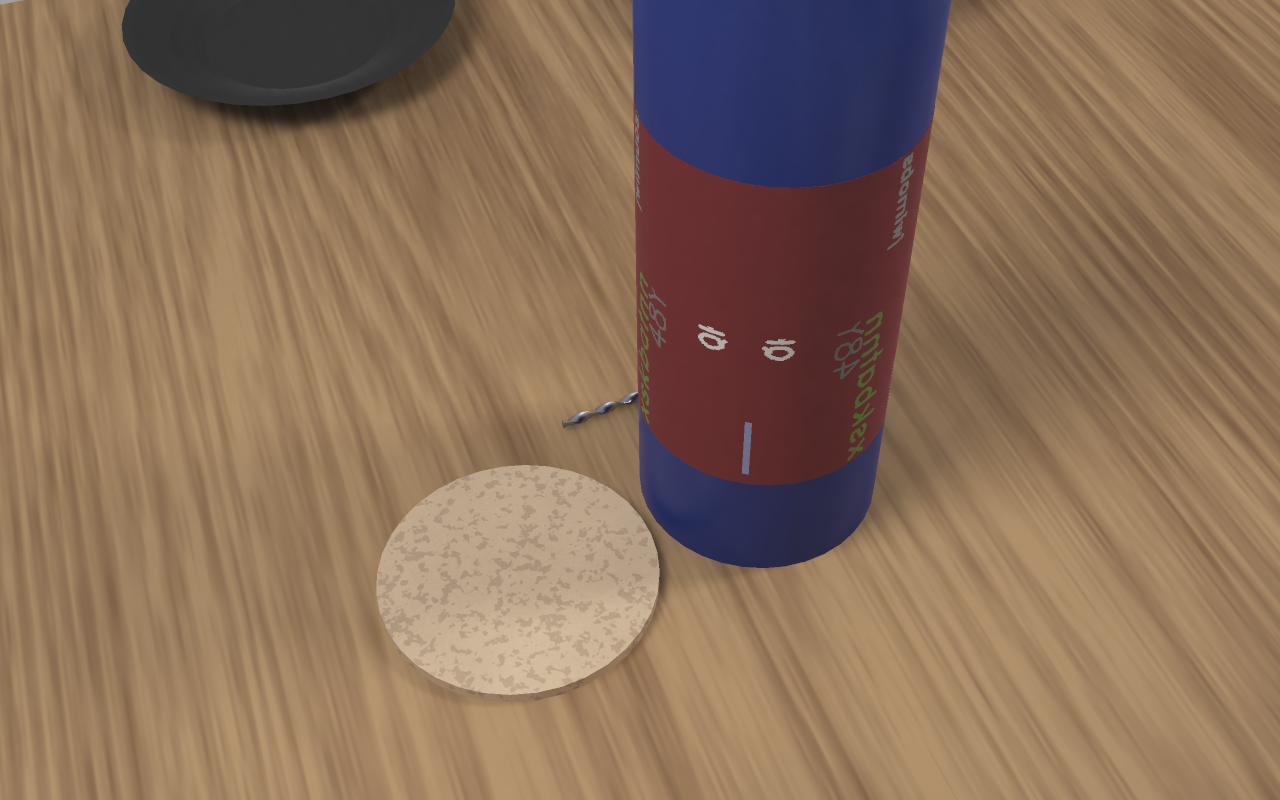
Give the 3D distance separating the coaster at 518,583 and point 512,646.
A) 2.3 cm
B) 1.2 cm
A
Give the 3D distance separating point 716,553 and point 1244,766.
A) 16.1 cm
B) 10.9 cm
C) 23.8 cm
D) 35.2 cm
A
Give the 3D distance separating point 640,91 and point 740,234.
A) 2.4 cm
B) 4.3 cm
B
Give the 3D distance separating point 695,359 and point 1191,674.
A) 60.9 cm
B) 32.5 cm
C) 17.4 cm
C
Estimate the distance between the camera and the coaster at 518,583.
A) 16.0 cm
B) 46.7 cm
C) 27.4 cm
B
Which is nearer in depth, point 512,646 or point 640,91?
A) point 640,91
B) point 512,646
A
